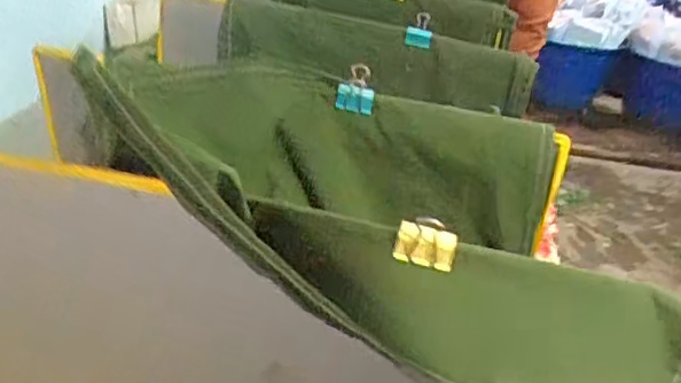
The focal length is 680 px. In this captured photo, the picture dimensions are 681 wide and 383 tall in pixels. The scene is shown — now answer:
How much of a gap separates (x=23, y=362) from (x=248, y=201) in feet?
0.844

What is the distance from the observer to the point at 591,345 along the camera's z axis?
0.386m

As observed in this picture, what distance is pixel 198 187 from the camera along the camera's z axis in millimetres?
361

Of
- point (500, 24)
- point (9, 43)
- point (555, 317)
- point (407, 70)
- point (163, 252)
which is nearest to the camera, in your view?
point (555, 317)

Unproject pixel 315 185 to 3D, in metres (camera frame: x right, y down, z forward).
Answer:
(-0.024, -0.006, 0.649)

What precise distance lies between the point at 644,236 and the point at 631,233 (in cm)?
5.5

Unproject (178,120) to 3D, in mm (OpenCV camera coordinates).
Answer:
(-137, -60, 575)

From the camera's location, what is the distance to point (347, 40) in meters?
0.859

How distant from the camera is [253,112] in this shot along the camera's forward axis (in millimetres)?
585

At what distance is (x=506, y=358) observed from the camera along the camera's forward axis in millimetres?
400

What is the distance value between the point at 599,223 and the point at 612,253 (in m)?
0.144

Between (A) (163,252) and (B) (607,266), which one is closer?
(A) (163,252)

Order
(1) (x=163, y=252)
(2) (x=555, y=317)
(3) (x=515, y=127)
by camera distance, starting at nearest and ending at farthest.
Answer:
1. (2) (x=555, y=317)
2. (1) (x=163, y=252)
3. (3) (x=515, y=127)

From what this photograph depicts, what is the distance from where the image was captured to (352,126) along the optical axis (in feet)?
2.046

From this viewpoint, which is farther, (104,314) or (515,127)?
(515,127)

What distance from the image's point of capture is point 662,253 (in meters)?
2.516

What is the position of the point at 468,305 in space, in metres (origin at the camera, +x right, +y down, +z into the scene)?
(0.075, 0.067, 0.398)

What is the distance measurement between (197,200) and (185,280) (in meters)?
0.164

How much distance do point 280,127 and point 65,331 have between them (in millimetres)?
241

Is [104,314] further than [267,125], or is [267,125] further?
[267,125]

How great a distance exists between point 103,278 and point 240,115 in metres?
0.177

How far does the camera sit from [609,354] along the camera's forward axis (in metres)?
0.385

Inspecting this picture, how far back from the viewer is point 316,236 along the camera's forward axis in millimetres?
405
